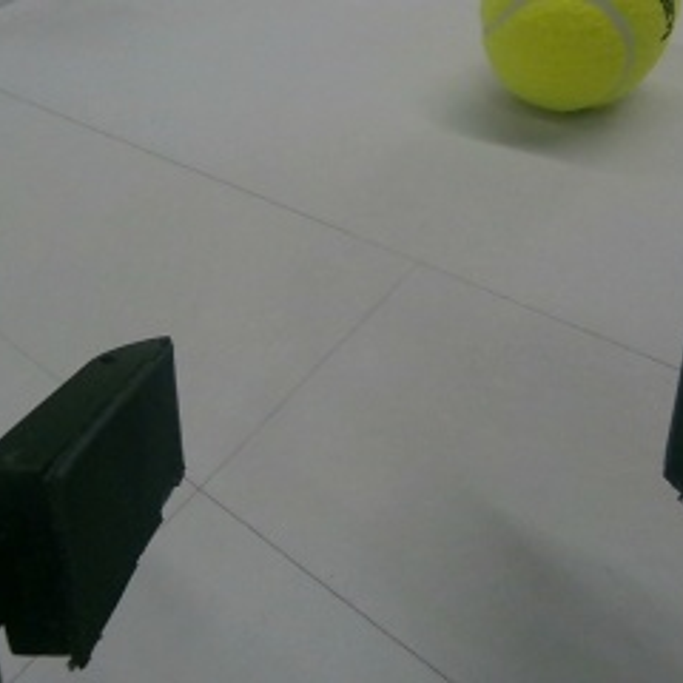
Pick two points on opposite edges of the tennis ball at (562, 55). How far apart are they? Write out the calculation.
True size ≈ 5.6 cm
Edges: (488, 55), (658, 55)
Size in the image = 658 - 488 = 170 px
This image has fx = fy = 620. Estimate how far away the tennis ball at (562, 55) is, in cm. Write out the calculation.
Depth = focal length * true size / size in the image = 620 * 5.6 / 170 = 20.4 cm
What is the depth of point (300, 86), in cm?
27.1
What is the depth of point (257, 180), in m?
0.23
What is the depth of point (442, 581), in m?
0.13
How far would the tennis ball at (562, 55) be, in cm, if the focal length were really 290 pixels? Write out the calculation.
Depth = focal length * true size / size in the image = 290 * 5.6 / 170 = 9.6 cm
